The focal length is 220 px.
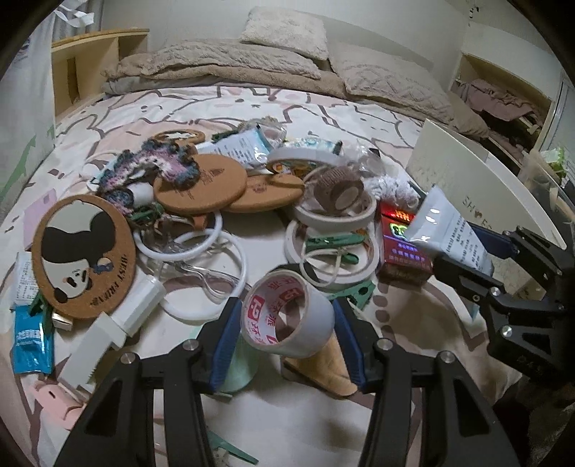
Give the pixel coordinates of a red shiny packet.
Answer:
[404, 244]

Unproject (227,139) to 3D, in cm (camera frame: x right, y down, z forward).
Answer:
(-7.5, -13.9, 25.6)

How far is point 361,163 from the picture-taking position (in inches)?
10.63

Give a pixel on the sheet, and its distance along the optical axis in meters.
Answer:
[316, 107], 0.484 meters

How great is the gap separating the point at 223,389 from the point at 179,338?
0.160 ft

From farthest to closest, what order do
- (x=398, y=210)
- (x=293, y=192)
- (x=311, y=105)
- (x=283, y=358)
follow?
(x=311, y=105) → (x=398, y=210) → (x=293, y=192) → (x=283, y=358)

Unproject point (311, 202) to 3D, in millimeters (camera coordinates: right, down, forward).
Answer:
(24, -42, 204)

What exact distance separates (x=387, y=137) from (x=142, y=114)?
23.83 inches

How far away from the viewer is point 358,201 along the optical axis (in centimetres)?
21.0

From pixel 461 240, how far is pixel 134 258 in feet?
0.809

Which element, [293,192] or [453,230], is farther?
[293,192]

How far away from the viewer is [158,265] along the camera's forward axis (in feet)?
0.539

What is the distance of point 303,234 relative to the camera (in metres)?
0.207

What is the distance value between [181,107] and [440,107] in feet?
3.632

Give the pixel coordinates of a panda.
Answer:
[84, 255]

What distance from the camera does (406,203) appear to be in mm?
230

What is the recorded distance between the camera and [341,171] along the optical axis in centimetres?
19.1

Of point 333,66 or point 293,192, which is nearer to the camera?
point 293,192

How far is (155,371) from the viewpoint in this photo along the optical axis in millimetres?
63

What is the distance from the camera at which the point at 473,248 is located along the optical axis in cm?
11.6

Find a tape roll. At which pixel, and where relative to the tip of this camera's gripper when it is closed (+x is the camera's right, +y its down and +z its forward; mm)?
(287, 317), offset (2, 18, 27)
